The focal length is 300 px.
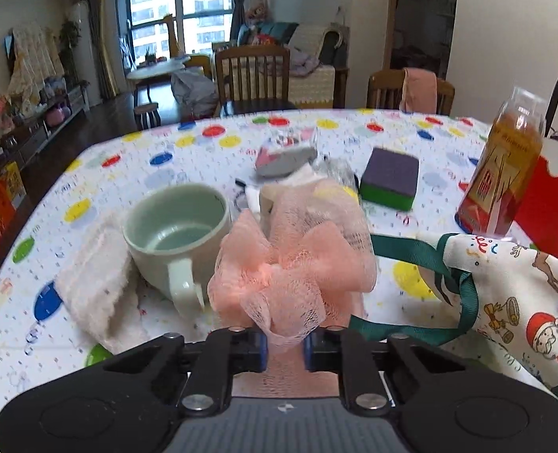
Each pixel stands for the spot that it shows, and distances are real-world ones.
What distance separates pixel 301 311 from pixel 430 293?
181 mm

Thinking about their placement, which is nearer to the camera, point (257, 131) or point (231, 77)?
point (257, 131)

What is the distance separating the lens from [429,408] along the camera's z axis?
4.8 centimetres

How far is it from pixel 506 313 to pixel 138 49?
16.484ft

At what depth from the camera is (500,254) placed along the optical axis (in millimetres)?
146

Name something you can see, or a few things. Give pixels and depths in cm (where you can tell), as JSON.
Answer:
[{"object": "white towel", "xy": [94, 281], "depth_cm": 19.4}, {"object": "green mug", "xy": [177, 234], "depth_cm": 25.9}, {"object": "purple-green sponge", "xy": [391, 178], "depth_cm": 33.2}, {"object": "pink mesh bath pouf", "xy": [292, 269]}]

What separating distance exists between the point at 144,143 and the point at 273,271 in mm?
471

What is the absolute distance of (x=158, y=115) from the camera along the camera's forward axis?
2681 mm

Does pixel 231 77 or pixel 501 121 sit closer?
pixel 501 121

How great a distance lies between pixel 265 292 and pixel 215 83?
2.385 metres

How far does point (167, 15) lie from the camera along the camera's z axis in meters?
3.288

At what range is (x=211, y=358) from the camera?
77 mm

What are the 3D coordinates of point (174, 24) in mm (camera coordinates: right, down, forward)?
(-1546, -3002, 3433)

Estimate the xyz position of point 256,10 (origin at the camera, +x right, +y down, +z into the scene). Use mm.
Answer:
(-342, -3181, 3494)

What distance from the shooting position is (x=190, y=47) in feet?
12.458

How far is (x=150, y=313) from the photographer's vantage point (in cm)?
22.4

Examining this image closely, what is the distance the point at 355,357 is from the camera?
0.078 metres

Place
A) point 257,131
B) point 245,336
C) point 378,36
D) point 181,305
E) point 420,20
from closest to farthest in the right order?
point 245,336
point 181,305
point 257,131
point 378,36
point 420,20
